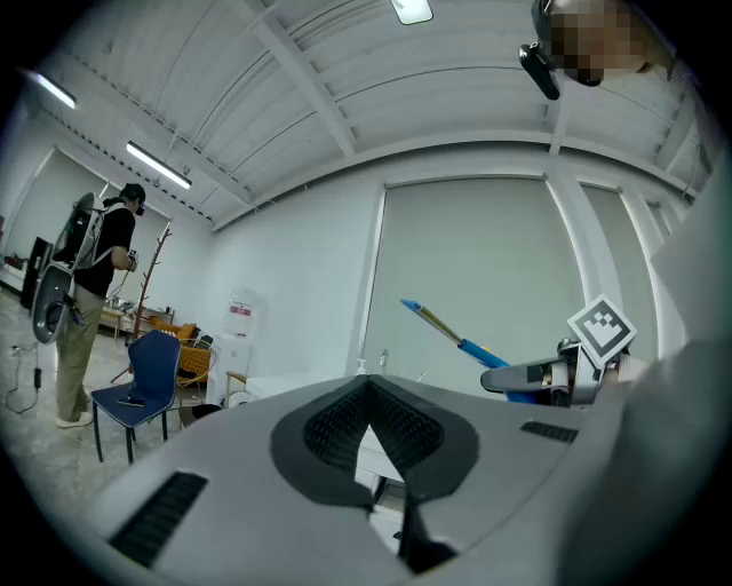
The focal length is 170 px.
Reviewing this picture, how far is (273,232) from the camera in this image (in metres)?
1.871

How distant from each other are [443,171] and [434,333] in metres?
1.332

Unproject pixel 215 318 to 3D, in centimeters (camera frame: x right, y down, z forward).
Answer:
(-213.0, 35.8, 197.3)

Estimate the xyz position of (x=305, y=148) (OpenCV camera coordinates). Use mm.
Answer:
(-657, -1577, 1492)

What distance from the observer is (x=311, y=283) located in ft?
4.446

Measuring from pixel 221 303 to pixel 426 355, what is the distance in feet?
8.532

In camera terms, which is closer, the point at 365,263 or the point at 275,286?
the point at 365,263

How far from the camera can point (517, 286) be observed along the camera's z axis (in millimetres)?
894

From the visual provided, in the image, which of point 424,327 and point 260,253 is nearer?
point 424,327

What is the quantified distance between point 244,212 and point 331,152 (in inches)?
72.00

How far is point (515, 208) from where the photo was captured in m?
1.004

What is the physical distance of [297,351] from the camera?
47.69 inches

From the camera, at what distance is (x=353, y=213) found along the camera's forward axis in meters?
1.411

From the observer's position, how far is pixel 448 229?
1189mm

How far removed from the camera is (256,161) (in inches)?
64.57

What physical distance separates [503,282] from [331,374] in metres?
1.268

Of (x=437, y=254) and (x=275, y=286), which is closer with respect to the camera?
(x=437, y=254)
